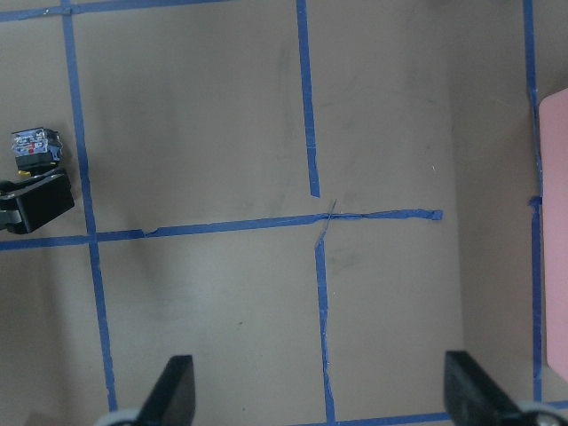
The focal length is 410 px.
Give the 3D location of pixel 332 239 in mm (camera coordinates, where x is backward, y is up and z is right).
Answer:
(-445, -27, 51)

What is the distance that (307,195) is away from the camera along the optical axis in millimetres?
440

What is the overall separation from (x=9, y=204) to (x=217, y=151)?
0.199 metres

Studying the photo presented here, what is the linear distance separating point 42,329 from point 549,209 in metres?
0.561

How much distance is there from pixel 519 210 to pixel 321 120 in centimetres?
23.5

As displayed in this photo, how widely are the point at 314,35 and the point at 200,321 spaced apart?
328 mm

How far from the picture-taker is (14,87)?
1.403 feet

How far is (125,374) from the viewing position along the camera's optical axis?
458 millimetres

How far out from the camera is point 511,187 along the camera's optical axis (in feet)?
1.446

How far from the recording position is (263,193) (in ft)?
1.443

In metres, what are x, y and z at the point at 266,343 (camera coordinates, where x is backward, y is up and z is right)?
(-0.456, -0.143, -0.020)

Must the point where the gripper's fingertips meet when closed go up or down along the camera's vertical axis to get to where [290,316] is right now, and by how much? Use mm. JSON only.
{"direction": "down", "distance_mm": 54}

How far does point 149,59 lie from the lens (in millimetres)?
425

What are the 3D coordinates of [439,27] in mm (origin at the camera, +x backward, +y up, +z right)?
(-424, 193, 159)

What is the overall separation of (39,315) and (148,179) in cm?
19.4

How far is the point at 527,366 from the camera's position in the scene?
461mm

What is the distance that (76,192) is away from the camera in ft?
1.438

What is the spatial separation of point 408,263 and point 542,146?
18.4 cm

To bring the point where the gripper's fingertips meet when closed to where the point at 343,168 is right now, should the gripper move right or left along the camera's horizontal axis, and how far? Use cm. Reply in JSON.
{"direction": "right", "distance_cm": 5.0}

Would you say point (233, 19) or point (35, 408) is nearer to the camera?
point (233, 19)

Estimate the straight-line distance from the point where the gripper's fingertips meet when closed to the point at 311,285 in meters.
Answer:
0.291

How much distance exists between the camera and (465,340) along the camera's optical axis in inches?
18.00

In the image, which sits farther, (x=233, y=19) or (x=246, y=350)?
(x=246, y=350)

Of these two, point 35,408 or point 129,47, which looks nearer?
point 129,47

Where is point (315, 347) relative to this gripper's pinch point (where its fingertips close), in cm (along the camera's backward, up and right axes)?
(-29.6, -9.0, 2.1)
